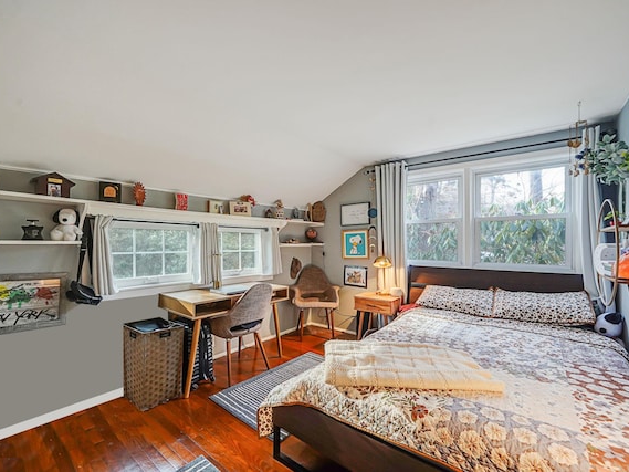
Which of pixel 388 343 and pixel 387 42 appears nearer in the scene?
pixel 387 42

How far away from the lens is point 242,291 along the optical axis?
9.74 ft

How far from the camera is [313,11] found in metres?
1.32

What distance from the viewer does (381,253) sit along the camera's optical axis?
372 centimetres

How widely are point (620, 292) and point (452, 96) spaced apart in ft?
6.53

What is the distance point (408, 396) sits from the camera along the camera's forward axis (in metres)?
1.36

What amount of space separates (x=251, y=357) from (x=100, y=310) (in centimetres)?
156

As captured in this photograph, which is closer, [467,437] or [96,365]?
[467,437]

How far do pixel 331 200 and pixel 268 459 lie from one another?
3.21 m

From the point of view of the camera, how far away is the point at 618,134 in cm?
247

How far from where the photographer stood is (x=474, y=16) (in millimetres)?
1370

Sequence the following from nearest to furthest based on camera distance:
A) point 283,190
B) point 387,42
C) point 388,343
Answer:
point 387,42
point 388,343
point 283,190

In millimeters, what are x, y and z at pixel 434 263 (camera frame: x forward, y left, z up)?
(3561, -1408, -323)

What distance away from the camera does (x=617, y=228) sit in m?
1.80

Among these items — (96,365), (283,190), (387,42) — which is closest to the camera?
(387,42)

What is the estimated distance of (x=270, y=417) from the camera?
1714 mm

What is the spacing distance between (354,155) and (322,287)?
6.09 ft

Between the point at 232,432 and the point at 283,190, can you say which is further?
the point at 283,190

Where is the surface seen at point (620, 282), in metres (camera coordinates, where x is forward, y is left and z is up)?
(1.76, -1.73, -0.26)

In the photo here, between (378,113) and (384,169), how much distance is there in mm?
1361

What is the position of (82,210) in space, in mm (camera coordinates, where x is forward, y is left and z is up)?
(2165, 1738, 191)

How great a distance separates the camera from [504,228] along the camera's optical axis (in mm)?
3197

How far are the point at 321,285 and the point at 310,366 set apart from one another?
1.35 m
